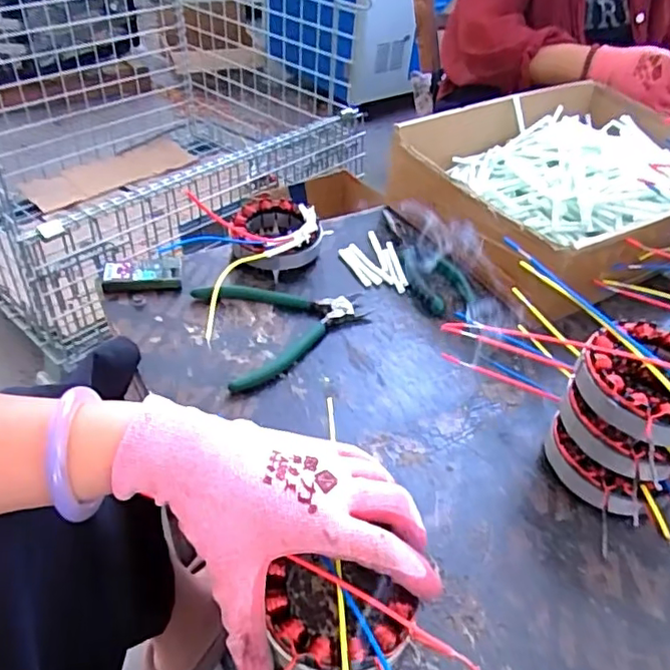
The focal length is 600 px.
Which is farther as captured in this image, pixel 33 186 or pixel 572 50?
pixel 33 186

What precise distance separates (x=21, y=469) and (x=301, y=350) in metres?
0.233

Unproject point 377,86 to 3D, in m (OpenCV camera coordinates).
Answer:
(0.149, -0.866, 2.104)

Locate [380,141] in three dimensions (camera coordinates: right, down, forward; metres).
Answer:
(0.106, -0.450, 1.404)

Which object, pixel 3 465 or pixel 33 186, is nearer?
pixel 3 465

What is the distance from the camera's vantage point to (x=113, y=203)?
1025 millimetres

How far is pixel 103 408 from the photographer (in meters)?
0.316

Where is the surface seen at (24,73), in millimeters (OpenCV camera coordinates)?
(-811, -683, 1574)

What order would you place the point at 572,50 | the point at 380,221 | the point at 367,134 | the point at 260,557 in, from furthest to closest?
the point at 367,134
the point at 572,50
the point at 380,221
the point at 260,557

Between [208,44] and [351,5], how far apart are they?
55.3 cm

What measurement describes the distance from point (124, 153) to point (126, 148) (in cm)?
5.7

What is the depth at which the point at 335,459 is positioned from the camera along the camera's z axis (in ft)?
1.109

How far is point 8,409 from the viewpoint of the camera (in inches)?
12.36

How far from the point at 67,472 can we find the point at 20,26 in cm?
155.2

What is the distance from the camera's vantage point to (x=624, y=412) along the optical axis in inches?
14.05

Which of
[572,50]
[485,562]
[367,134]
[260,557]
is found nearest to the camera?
[260,557]

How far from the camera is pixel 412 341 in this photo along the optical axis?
1.698ft

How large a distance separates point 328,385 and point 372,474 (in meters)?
0.140

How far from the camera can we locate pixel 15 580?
0.336 metres

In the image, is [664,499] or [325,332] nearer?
[664,499]

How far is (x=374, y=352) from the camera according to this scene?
501 mm

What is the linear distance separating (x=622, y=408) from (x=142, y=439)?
0.891ft

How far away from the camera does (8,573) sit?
0.333 metres
